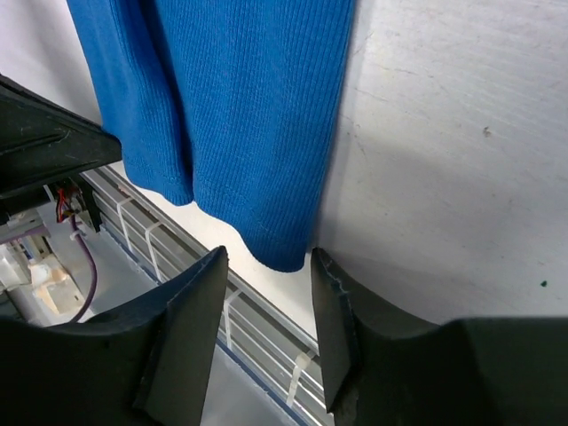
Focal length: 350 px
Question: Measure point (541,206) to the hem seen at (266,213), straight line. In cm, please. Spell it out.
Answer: Nine centimetres.

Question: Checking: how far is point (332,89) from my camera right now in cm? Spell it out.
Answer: Ten centimetres.

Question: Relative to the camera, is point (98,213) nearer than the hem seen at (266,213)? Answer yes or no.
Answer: No.

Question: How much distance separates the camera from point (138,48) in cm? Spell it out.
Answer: Fourteen centimetres.

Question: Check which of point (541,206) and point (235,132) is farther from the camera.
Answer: Point (235,132).

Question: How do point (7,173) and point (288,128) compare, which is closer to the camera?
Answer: Point (288,128).

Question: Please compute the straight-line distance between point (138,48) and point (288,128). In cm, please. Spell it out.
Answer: Seven centimetres.

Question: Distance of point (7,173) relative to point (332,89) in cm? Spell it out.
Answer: Twenty-one centimetres.

